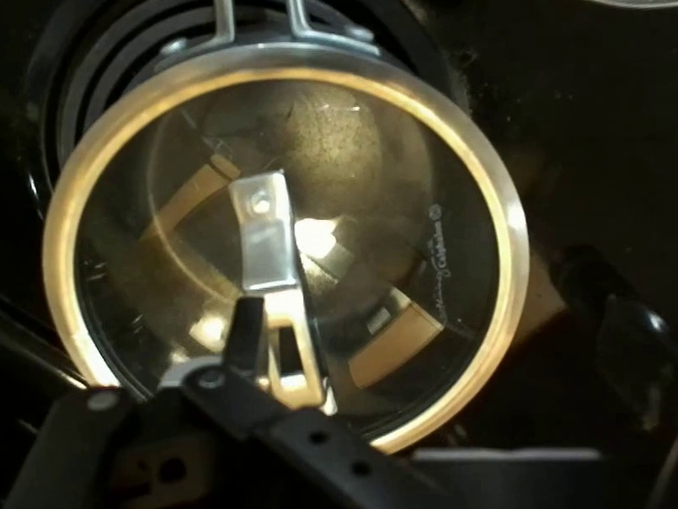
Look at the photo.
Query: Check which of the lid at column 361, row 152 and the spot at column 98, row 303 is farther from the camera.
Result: lid at column 361, row 152
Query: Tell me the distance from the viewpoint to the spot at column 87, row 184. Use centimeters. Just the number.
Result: 21.1
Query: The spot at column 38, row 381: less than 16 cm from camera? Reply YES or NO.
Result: NO
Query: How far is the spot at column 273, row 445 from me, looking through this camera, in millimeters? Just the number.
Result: 89
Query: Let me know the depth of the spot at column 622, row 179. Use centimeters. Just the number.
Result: 35.2
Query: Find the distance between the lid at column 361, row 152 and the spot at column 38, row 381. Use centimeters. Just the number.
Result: 24.8
